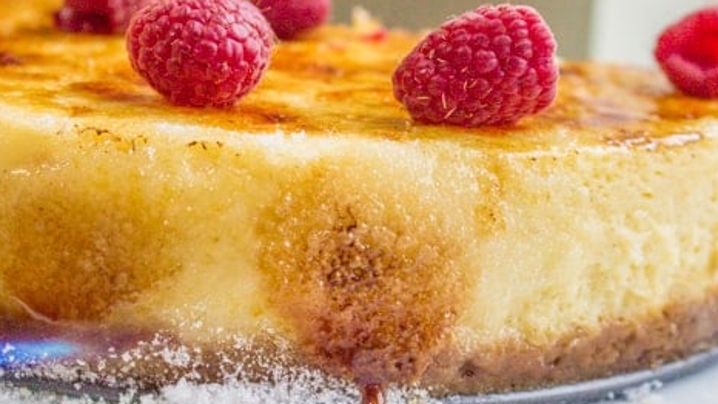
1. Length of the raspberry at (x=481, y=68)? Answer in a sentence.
The true length of the raspberry at (x=481, y=68), not its pixel size, is 2.3 cm.
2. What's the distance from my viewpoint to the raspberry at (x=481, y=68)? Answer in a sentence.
The range from the camera to the raspberry at (x=481, y=68) is 25.4 cm.
